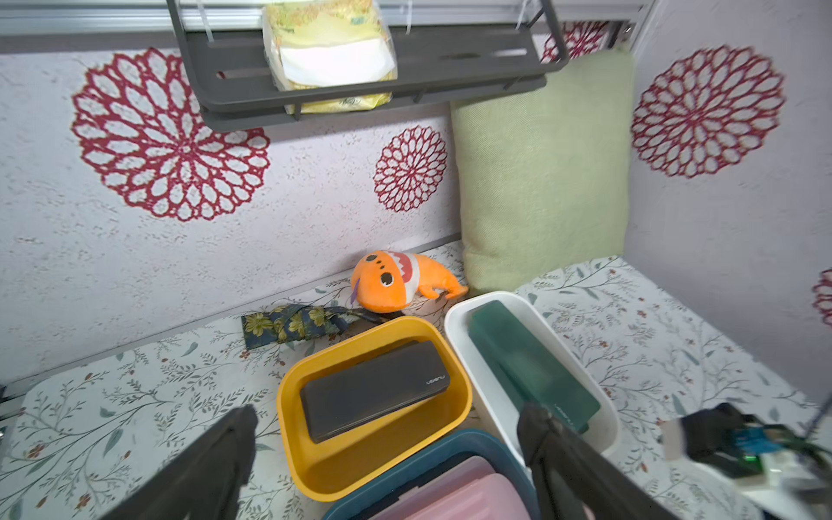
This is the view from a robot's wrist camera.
- By how much should the gripper move forward to bring its tips level with the yellow plastic tub near x=288, y=405 in m? Just the number.
= 0.196
- Is the yellow plastic tub near x=288, y=405 rightward of where the gripper currently is? Write 1 for yes and 0 for no.
= 0
